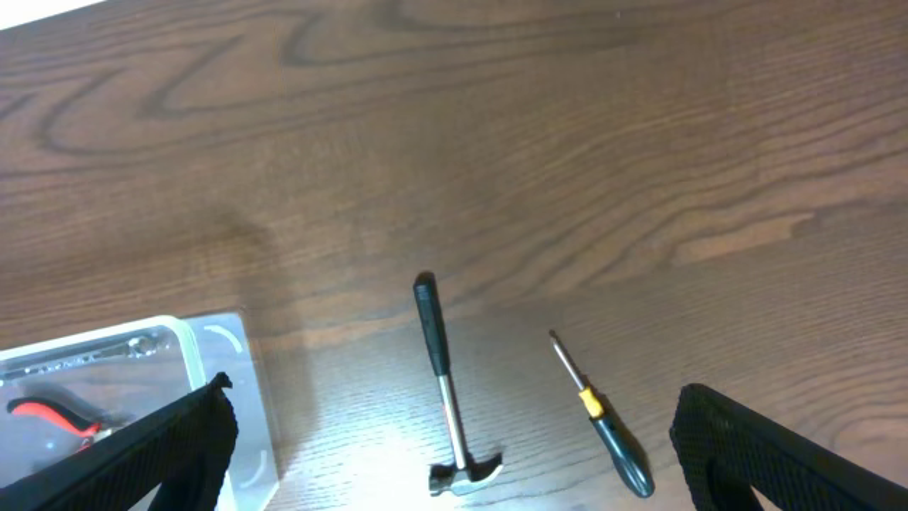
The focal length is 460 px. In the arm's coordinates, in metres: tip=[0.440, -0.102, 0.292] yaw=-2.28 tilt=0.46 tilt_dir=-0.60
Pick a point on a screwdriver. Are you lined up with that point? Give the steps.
Screwdriver: pixel (626, 456)
Spot straight below the gripper: (470, 304)
Gap right in the picture: about 0.128 m
Gap up in the picture: about -0.123 m
Picture right, in the arm's axes = (cos(yaw), sin(yaw)) = (cos(-2.28), sin(-2.28)) = (-0.651, -0.759)
Picture up, in the arm's axes = (-sin(yaw), cos(yaw)) = (0.759, -0.651)
Move = gap right * picture right + gap up * picture up = 0.128 * (-0.651, -0.759) + (-0.123) * (0.759, -0.651) = (-0.177, -0.017) m
Goal = tip + move = (0.440, -0.102) + (-0.177, -0.017) = (0.263, -0.119) m
Distance to move = sqrt((-0.177)^2 + (-0.017)^2) = 0.178 m
Lined up (within 0.02 m)? 0.178 >= 0.02, so no
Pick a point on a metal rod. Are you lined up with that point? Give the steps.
Metal rod: pixel (449, 399)
Spot straight below the gripper: (470, 304)
Gap right in the picture: about -0.018 m
Gap up in the picture: about -0.082 m
Picture right, in the arm's axes = (cos(yaw), sin(yaw)) = (cos(-2.28), sin(-2.28)) = (-0.651, -0.759)
Picture up, in the arm's axes = (-sin(yaw), cos(yaw)) = (0.759, -0.651)
Move = gap right * picture right + gap up * picture up = -0.018 * (-0.651, -0.759) + (-0.082) * (0.759, -0.651) = (-0.051, 0.067) m
Goal = tip + move = (0.440, -0.102) + (-0.051, 0.067) = (0.389, -0.035) m
Distance to move = sqrt((-0.051)^2 + 0.067^2) = 0.084 m
Lined up (within 0.02 m)? 0.084 >= 0.02, so no
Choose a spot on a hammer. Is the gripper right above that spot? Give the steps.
Hammer: pixel (461, 477)
Spot straight below the gripper: (470, 304)
Gap right in the picture: about -0.007 m
Gap up in the picture: about -0.147 m
Picture right, in the arm's axes = (cos(yaw), sin(yaw)) = (cos(-2.28), sin(-2.28)) = (-0.651, -0.759)
Picture up, in the arm's axes = (-sin(yaw), cos(yaw)) = (0.759, -0.651)
Move = gap right * picture right + gap up * picture up = -0.007 * (-0.651, -0.759) + (-0.147) * (0.759, -0.651) = (-0.107, 0.101) m
Goal = tip + move = (0.440, -0.102) + (-0.107, 0.101) = (0.333, -0.001) m
Distance to move = sqrt((-0.107)^2 + 0.101^2) = 0.147 m
Lined up (within 0.02 m)? 0.147 >= 0.02, so no
